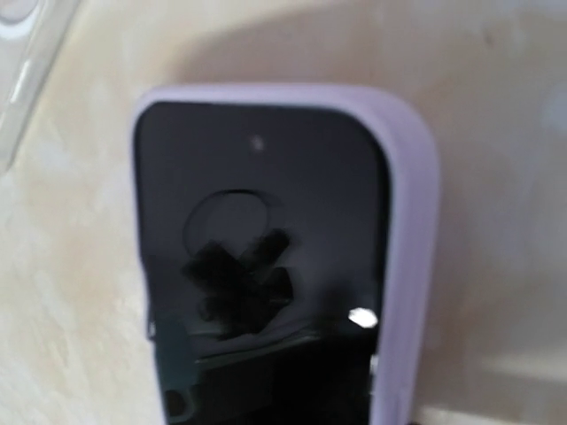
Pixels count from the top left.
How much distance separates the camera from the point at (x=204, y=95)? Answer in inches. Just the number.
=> 3.5
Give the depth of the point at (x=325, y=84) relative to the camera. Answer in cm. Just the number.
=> 8.9
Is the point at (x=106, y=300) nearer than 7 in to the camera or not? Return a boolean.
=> true
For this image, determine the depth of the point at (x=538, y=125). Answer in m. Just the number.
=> 0.076
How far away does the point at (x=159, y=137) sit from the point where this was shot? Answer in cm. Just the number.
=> 9.8
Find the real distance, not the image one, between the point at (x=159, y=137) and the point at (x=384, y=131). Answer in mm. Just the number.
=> 50
